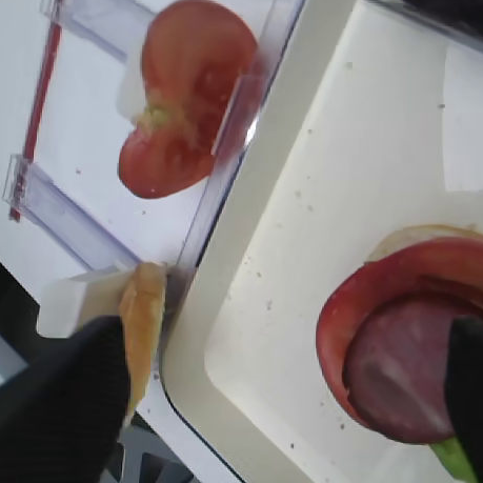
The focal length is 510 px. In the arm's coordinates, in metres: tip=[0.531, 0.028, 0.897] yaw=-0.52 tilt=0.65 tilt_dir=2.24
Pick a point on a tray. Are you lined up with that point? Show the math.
Tray: pixel (405, 141)
Spot straight below the gripper: (427, 273)
Offset right in the image ≈ -0.021 m
Offset up in the image ≈ 0.049 m
Image right, in the arm's axes = (cos(yaw), sin(yaw)) = (cos(-0.52), sin(-0.52)) = (0.868, -0.497)
Image up, in the arm's axes = (-sin(yaw), cos(yaw)) = (0.497, 0.868)
Move = offset right × image right + offset up × image up = -0.021 × (0.868, -0.497) + 0.049 × (0.497, 0.868) = (0.006, 0.053) m
Target = tip + move = (0.531, 0.028) + (0.006, 0.053) = (0.537, 0.081) m
Length of the move = √(0.006² + 0.053²) = 0.053 m
Lined up (within 0.02 m)? 0.053 ≥ 0.02, so no
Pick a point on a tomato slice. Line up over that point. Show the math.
Tomato slice: pixel (199, 46)
Spot straight below the gripper: (427, 273)
Offset right in the image ≈ -0.094 m
Offset up in the image ≈ 0.087 m
Image right, in the arm's axes = (cos(yaw), sin(yaw)) = (cos(-0.52), sin(-0.52)) = (0.868, -0.497)
Image up, in the arm's axes = (-sin(yaw), cos(yaw)) = (0.497, 0.868)
Move = offset right × image right + offset up × image up = -0.094 × (0.868, -0.497) + 0.087 × (0.497, 0.868) = (-0.038, 0.122) m
Target = tip + move = (0.531, 0.028) + (-0.038, 0.122) = (0.493, 0.150) m
Length of the move = √((-0.038)² + 0.122²) = 0.128 m
Lined up already (within 0.02 m)? 0.128 ≥ 0.02, so no
